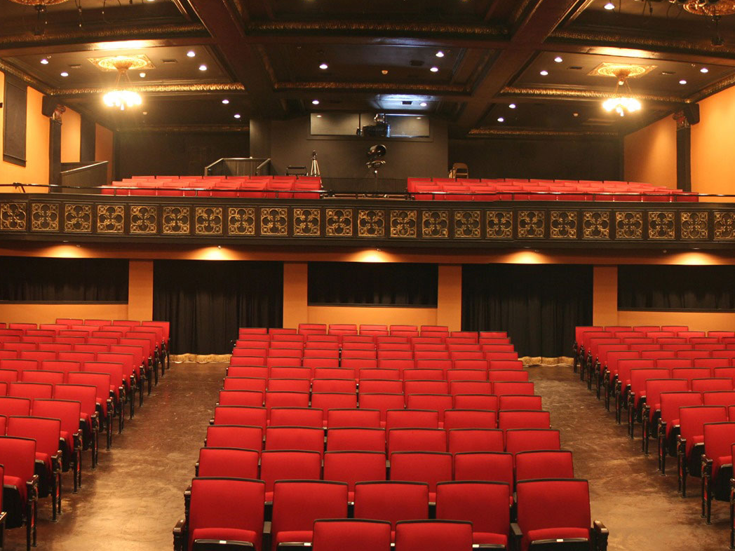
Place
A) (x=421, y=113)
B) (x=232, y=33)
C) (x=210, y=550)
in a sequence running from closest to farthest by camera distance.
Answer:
(x=210, y=550), (x=232, y=33), (x=421, y=113)

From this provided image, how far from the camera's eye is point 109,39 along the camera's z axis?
12.4 meters

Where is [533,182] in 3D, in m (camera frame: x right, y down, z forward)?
(4.21, -2.35, 17.44)

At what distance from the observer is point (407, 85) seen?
1604cm

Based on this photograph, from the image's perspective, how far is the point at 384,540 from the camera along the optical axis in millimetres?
3712

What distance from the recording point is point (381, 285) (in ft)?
47.8

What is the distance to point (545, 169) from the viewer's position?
70.7 feet

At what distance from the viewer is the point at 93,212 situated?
1335 cm

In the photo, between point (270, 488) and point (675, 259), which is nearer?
point (270, 488)

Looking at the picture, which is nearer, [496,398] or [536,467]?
[536,467]

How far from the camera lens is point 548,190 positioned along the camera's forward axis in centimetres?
1580

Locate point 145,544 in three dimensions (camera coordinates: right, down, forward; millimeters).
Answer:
(-1735, 2105, 5360)

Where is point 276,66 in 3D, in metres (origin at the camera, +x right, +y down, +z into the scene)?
(-1.97, -4.54, 14.99)

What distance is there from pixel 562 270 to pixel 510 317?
1475mm

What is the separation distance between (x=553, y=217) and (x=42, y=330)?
944 centimetres

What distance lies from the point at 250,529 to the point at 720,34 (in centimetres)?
1228

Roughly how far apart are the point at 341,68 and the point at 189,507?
12419mm

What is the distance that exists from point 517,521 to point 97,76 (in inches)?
564

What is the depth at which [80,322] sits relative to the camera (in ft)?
40.3

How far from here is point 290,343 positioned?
10.4 metres

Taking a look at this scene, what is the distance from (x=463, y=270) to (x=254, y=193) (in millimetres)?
4647

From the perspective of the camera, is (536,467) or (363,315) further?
(363,315)

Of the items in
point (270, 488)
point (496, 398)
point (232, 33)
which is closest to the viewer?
point (270, 488)
